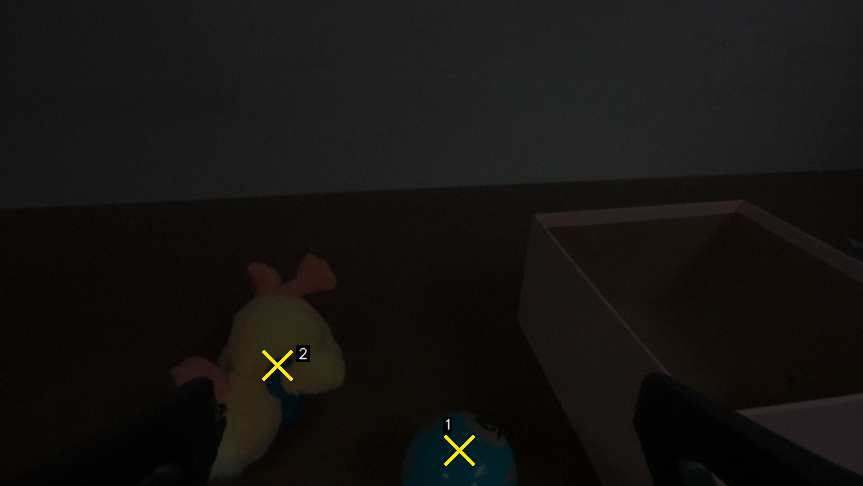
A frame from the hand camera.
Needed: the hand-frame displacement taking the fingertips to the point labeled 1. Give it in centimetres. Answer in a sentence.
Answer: For the tool tip to get to the point labeled 1, move it 1.3 centimeters right, 10.7 centimeters down and 7.3 centimeters forward.
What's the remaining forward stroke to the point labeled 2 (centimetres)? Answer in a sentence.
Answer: Along the tool axis, the point labeled 2 sits beyond the tool tip by 13.4 centimeters.
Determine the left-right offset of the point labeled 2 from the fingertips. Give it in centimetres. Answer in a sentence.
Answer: Seen from the wrist camera, the point labeled 2 is offset from the fingertips by 9.4 centimeters left.
